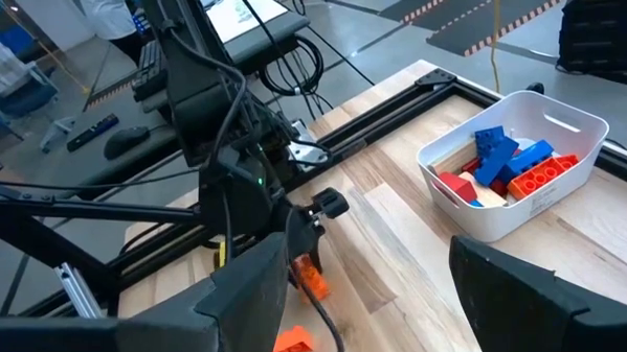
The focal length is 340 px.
Question: Camera's-eye view: which sideways move, right or left, would risk hitting the blue brick at (489, 136)?
Answer: right

Question: If I flick the blue brick at (489, 136) sideways toward whichever left-or-right border of the image is closest, does it go left or right?
Answer: right

